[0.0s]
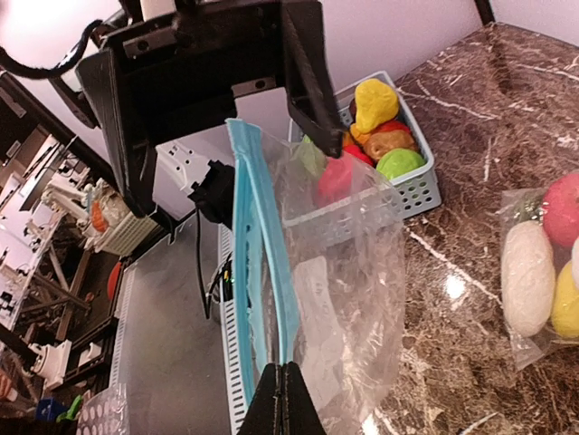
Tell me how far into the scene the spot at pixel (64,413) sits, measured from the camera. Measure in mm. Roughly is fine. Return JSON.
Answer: {"estimate_mm": 908}
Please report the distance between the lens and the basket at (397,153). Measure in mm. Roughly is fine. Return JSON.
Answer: {"estimate_mm": 369}
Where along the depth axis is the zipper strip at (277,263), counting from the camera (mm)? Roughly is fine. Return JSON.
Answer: {"estimate_mm": 73}
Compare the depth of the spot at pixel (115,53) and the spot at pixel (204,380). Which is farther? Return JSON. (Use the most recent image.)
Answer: {"estimate": "spot at pixel (204,380)"}
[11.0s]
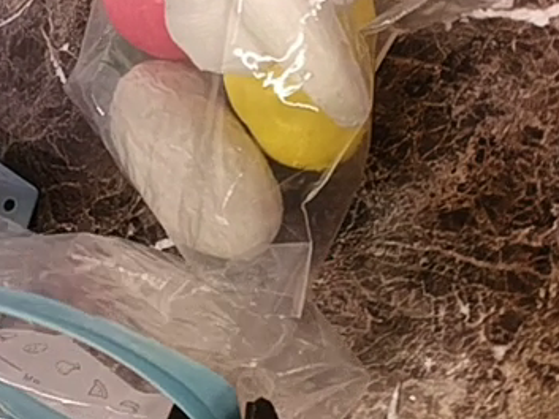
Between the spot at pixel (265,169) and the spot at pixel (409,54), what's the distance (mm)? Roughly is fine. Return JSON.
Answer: {"estimate_mm": 81}
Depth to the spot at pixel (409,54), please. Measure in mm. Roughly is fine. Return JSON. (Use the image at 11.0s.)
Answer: {"estimate_mm": 219}
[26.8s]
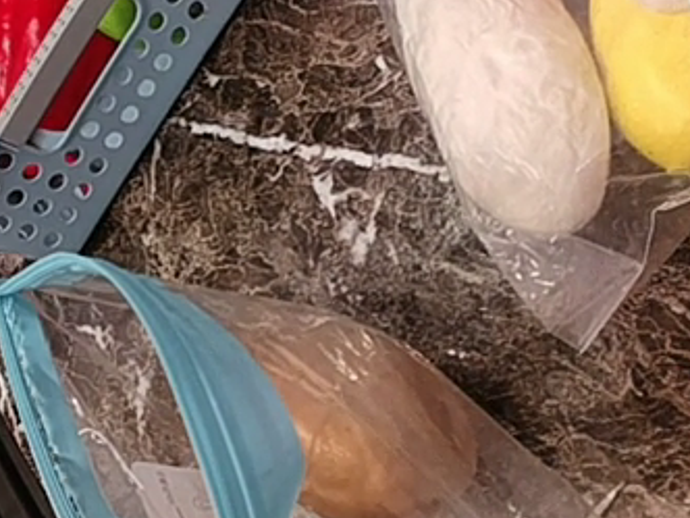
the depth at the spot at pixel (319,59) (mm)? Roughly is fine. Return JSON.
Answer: {"estimate_mm": 295}
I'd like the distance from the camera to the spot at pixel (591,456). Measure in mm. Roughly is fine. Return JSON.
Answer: {"estimate_mm": 199}
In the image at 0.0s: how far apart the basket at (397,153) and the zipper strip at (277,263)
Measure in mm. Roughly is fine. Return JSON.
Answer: {"estimate_mm": 343}
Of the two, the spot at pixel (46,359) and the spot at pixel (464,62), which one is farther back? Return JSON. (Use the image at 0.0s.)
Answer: {"estimate": "spot at pixel (46,359)"}
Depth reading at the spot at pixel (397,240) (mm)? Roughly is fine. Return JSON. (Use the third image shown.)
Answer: {"estimate_mm": 254}
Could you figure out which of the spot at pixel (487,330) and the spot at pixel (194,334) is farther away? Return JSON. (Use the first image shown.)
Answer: {"estimate": "spot at pixel (194,334)"}
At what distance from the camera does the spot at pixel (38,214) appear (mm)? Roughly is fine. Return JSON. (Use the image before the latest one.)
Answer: {"estimate_mm": 341}
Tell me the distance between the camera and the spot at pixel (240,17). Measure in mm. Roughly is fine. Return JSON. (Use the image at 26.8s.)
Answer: {"estimate_mm": 329}
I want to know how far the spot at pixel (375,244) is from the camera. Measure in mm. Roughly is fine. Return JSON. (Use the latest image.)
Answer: {"estimate_mm": 259}
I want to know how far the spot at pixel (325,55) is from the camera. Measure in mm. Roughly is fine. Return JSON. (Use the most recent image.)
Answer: {"estimate_mm": 294}
